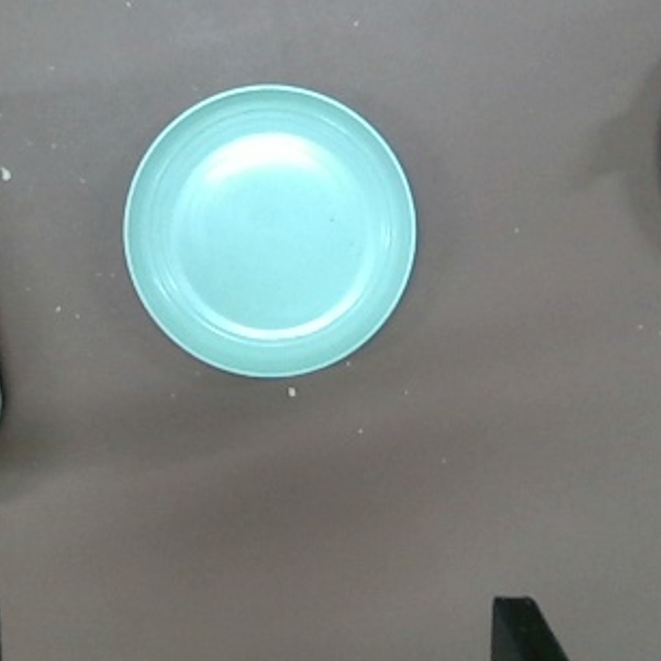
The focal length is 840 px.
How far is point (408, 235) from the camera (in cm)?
57.1
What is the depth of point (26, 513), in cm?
61.6
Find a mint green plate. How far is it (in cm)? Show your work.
Pixel: (268, 227)
Edges: (125, 231), (414, 231)
Apparent size = 414 − 125 = 289 px
Real size ≈ 19.7 cm
Depth = focal length × real size / apparent size = 840 × 19.7 / 289 = 57.3 cm
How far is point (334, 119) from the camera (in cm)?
56.1
